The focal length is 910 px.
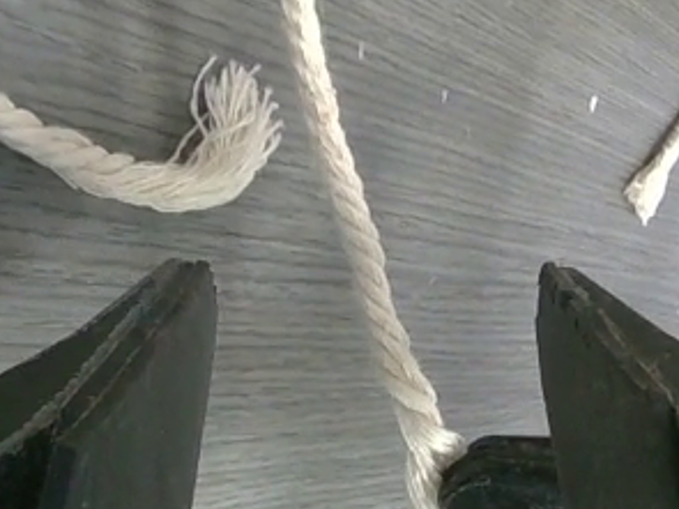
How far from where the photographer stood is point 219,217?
186mm

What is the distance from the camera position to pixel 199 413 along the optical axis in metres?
0.14

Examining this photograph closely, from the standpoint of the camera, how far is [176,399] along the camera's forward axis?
0.409 feet

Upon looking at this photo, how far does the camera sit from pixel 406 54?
21.6 cm

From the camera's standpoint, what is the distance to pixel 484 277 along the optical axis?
0.26 meters

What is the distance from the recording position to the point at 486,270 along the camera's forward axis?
26.3cm

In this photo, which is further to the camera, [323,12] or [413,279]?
[413,279]

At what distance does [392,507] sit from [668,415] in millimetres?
179

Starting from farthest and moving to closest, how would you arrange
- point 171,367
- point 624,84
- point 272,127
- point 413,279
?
point 624,84, point 413,279, point 272,127, point 171,367

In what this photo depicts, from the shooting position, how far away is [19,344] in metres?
0.16

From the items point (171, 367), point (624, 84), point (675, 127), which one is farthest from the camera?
point (675, 127)

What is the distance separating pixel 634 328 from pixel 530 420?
0.651ft

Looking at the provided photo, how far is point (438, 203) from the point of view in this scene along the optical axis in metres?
0.24

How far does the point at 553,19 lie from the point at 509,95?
0.097ft

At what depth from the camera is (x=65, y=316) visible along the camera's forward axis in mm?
166

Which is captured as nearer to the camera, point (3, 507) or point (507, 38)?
point (3, 507)

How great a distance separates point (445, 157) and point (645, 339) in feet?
0.45

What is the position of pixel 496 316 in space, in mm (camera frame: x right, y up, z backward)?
(47, -18, -272)

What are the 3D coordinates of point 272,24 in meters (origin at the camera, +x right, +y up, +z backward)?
(-0.014, 0.048, -0.184)

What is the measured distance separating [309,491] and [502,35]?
5.11 inches

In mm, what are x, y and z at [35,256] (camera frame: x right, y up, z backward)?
(-52, 0, -159)

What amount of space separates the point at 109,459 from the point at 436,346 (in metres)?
0.17

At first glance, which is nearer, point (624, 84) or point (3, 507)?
point (3, 507)
